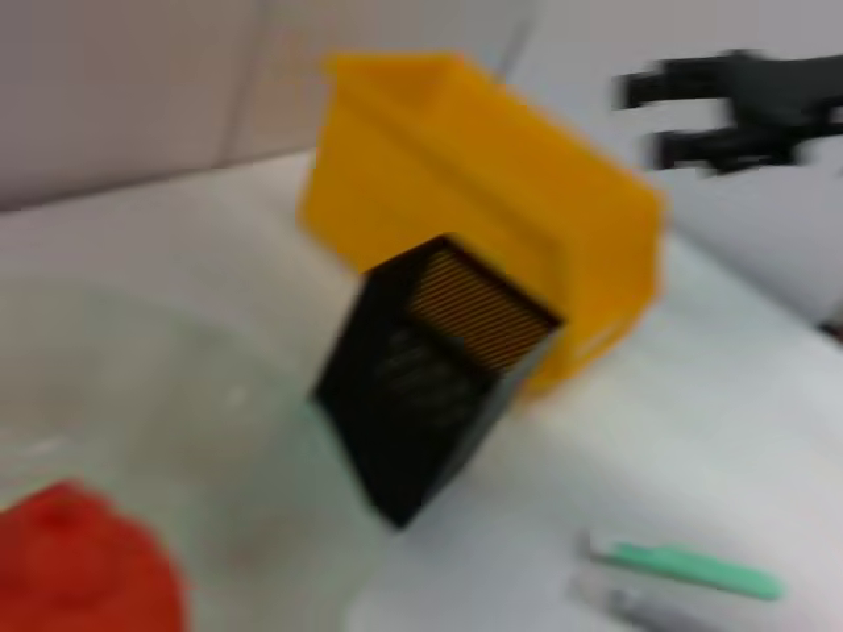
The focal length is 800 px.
How wide must the gripper open to fit around the green knife? Use centimetres. Number only.
1.7
For the pen holder and the trash can, whose distance to the camera is larger?
trash can
Distance, the trash can at (488, 224) to the orange at (78, 566)? Use centimetres. Number only.
27.4
